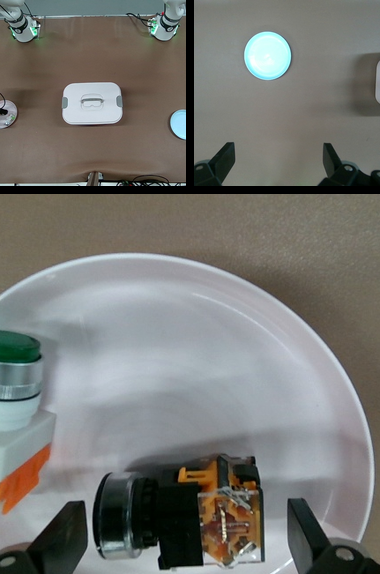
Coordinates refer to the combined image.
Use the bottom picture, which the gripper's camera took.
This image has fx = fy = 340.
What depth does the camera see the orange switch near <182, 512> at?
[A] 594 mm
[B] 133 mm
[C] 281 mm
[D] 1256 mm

[B] 133 mm

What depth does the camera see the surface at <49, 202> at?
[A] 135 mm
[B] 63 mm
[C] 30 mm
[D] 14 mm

[A] 135 mm

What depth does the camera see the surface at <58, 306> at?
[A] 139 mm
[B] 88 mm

[A] 139 mm

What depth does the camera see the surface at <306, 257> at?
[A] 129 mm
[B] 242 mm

[A] 129 mm

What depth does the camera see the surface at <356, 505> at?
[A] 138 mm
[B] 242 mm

[A] 138 mm

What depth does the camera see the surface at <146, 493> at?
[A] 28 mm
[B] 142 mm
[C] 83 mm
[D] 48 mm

[B] 142 mm

